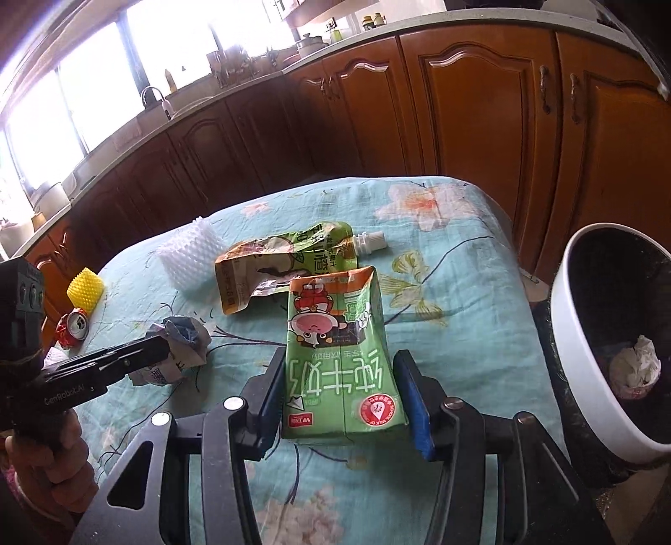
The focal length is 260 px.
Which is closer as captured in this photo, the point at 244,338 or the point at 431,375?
the point at 431,375

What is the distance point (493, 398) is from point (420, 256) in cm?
11.8

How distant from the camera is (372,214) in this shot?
0.25 metres

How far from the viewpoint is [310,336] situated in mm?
112

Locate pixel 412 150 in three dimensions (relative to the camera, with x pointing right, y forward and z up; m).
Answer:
(0.243, 0.772, 0.468)

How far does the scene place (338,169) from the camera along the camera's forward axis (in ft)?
4.19

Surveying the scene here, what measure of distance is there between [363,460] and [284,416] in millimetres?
54

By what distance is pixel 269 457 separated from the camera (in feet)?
0.39

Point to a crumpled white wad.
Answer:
[635,367]

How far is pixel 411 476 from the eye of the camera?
95mm

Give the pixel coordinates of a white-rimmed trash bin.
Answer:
[604,335]

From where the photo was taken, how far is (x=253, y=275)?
0.21m

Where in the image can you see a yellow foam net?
(85,289)

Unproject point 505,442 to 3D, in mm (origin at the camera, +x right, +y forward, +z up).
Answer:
(52, 59, -50)

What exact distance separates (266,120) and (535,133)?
129.7 centimetres

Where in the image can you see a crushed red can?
(73, 327)

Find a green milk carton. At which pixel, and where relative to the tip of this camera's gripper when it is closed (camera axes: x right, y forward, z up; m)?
[335, 352], offset (-0.003, -0.024, 0.009)

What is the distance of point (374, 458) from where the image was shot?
4.22 inches

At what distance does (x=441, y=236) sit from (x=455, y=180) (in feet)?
0.39

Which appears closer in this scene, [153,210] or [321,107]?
[321,107]

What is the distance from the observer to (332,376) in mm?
97

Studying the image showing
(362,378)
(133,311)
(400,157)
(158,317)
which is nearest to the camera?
(362,378)
